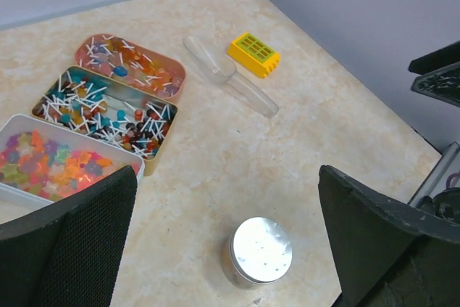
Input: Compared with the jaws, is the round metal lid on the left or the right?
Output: right
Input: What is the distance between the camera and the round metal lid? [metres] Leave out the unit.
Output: 0.40
